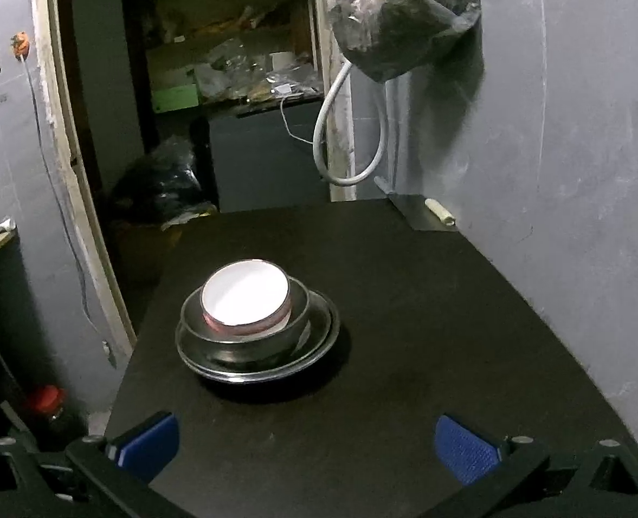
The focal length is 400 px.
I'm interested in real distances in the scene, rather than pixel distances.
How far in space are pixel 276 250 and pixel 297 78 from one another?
110.0cm

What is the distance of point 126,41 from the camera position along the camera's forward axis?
1.775m

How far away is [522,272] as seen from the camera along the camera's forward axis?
480 mm

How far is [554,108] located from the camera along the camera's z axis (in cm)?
36.8

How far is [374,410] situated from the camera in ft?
1.078

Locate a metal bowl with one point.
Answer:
[243, 356]

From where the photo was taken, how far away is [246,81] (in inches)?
78.37

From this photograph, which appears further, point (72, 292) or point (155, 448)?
point (72, 292)

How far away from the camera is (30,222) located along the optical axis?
93.9 centimetres

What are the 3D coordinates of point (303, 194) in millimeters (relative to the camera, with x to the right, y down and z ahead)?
(-53, -234, 1439)

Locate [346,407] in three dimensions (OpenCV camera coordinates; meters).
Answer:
(0.025, 0.129, 0.333)

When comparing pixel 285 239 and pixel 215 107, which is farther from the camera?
pixel 215 107

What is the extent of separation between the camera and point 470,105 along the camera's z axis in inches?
21.97

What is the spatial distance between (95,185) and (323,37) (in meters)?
0.754

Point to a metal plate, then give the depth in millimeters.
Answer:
[321, 346], 367 millimeters

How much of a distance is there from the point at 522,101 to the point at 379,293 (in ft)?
1.015

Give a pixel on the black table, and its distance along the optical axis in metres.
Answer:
(410, 321), 0.442 metres

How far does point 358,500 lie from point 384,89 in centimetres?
89.5

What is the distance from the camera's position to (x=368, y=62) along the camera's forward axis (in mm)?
614

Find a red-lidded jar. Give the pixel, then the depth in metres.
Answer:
[49, 403], 1.030 metres

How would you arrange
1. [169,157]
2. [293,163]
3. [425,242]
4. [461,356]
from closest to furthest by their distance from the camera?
[461,356]
[425,242]
[293,163]
[169,157]
